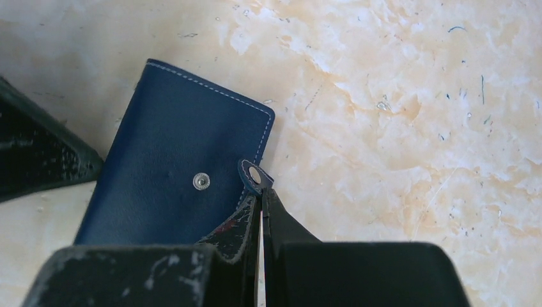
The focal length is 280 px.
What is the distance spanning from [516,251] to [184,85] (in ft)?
0.95

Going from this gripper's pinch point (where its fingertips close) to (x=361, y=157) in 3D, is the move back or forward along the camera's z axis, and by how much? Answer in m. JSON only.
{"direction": "forward", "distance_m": 0.045}

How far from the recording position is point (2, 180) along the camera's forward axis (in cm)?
10.6

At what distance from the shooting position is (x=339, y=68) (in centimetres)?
19.3

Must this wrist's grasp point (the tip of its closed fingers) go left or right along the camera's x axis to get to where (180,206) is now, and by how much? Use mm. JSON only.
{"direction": "left", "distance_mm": 43}

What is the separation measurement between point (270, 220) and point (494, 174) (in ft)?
0.74

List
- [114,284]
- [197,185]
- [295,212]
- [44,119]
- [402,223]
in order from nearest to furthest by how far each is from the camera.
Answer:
[114,284] < [44,119] < [197,185] < [295,212] < [402,223]

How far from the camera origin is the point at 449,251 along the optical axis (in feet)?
0.69

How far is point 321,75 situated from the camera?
0.19m

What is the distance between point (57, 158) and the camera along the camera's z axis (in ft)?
0.40

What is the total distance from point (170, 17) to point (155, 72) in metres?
0.04

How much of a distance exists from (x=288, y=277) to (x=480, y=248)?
256 millimetres

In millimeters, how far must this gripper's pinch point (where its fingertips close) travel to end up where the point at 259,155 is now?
22

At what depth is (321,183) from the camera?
0.18m

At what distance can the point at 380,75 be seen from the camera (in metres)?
0.20

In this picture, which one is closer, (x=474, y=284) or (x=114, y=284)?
(x=114, y=284)

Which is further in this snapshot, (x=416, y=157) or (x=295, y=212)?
(x=416, y=157)

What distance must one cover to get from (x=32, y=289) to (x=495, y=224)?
0.29m

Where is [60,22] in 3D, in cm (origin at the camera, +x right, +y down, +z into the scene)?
(-11.4, -7.2, 14.8)

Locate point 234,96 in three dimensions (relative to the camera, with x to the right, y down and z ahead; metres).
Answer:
(-0.020, -0.033, 0.155)

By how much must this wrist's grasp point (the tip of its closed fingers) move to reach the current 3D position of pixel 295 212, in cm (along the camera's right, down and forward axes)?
(2.0, 1.6, 2.9)

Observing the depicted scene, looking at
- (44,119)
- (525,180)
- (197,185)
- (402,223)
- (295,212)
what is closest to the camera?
(44,119)

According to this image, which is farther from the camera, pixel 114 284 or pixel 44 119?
pixel 44 119

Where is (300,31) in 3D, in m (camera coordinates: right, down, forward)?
(0.020, -0.084, 0.187)

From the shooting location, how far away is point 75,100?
0.15 metres

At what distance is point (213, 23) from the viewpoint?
0.17m

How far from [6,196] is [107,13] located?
0.11 meters
